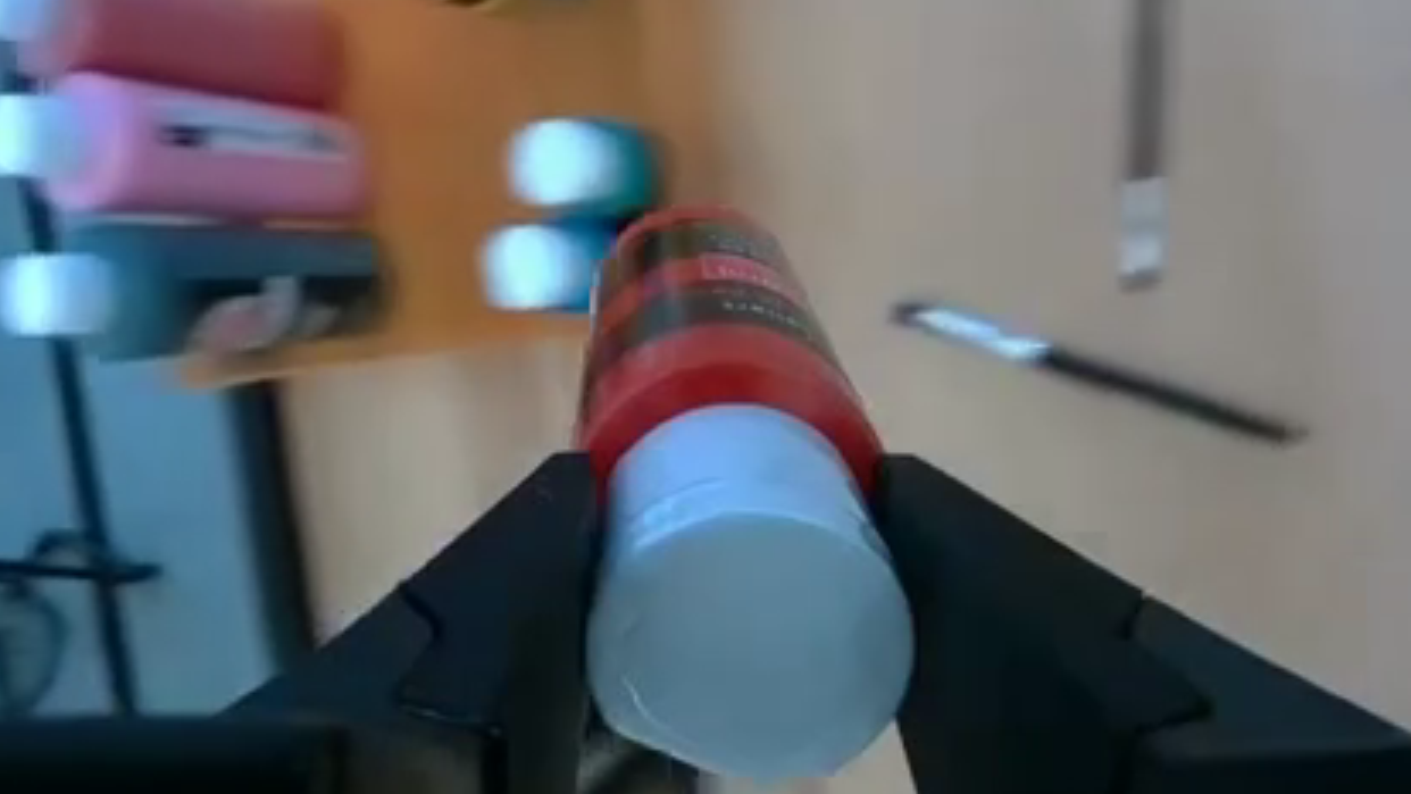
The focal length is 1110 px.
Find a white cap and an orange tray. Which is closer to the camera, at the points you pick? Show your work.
White cap: at (748, 628), depth ~ 8.7 cm
Orange tray: at (591, 49), depth ~ 45.1 cm
Compare the depths: 8.7 < 45.1
Answer: white cap
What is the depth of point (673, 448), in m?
0.099
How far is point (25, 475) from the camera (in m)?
1.899
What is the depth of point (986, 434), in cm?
39.1
